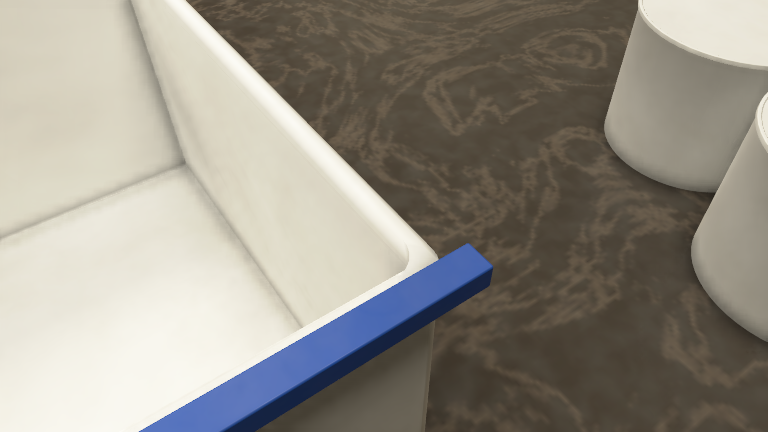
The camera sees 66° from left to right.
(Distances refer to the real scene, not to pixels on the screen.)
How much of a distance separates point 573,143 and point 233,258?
771 mm

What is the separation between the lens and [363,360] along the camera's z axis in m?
0.408

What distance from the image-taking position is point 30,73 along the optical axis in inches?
37.36

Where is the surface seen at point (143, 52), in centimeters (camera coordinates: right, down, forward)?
(-42.3, -28.7, 103.6)

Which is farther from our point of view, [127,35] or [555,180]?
[555,180]

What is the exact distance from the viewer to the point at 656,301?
1.013 meters

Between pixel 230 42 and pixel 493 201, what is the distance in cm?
89.3

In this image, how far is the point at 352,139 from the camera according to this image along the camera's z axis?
52.09 inches

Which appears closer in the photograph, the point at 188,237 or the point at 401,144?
the point at 188,237

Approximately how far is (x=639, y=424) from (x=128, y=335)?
799 mm

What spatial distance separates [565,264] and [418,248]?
673mm

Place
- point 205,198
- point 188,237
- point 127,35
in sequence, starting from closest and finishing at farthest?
point 127,35 < point 188,237 < point 205,198

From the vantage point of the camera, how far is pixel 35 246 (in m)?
1.081

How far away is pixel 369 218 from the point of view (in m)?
0.504

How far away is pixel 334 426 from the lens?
0.508 meters

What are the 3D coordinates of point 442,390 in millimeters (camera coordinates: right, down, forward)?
(90, 268, 904)

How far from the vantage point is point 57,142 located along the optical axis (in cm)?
104.3

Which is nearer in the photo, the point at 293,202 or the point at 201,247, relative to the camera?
the point at 293,202

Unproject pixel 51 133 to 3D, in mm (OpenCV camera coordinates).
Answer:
(-580, -144, 1027)

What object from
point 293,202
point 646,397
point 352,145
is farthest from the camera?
point 352,145

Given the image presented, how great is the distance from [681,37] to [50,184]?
45.96 inches

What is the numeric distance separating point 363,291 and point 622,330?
1.870ft

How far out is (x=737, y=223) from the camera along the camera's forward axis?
92.1 cm
